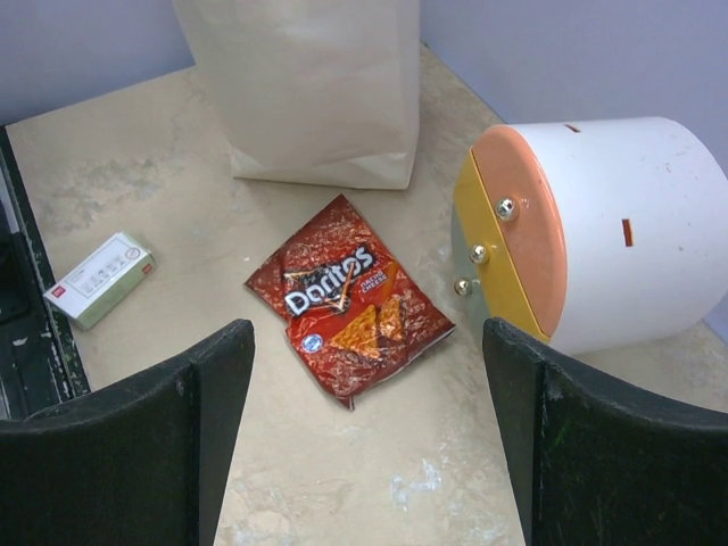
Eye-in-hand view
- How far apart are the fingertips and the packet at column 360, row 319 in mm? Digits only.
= 392
